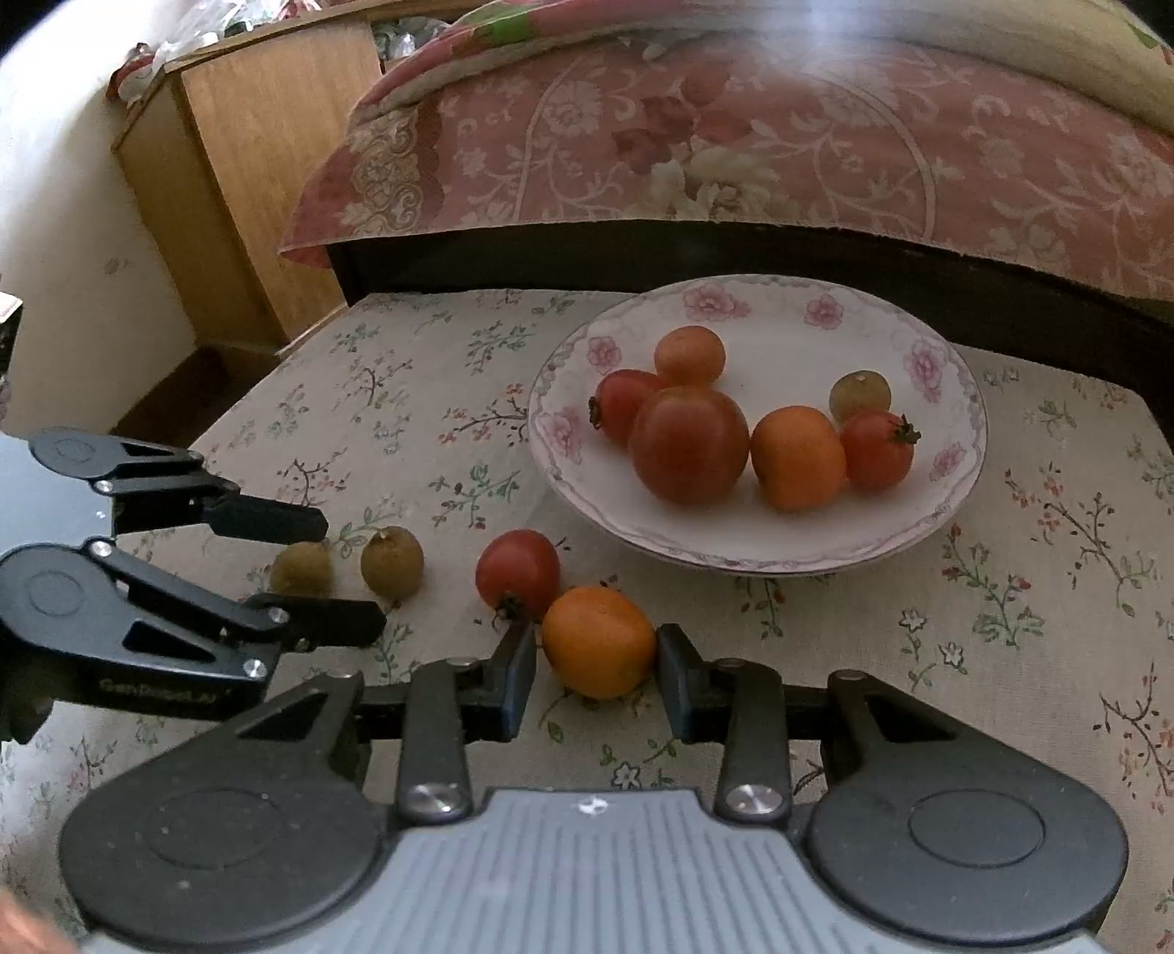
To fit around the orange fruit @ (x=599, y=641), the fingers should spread 2.7 centimetres.
